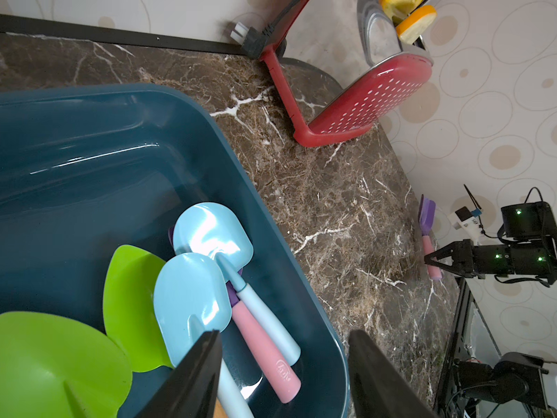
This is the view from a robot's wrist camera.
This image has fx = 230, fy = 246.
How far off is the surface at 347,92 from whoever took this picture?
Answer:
Looks like 33.2 centimetres.
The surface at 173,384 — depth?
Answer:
Its depth is about 6.7 centimetres.
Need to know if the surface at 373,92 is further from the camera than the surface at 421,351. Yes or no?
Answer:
No
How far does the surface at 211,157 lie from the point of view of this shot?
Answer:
25.5 centimetres, roughly.
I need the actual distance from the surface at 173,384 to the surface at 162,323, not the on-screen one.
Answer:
About 14.7 centimetres apart.
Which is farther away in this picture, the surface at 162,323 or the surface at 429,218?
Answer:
Looks like the surface at 429,218.
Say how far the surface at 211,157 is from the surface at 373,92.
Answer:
Best guess: 25.0 centimetres.
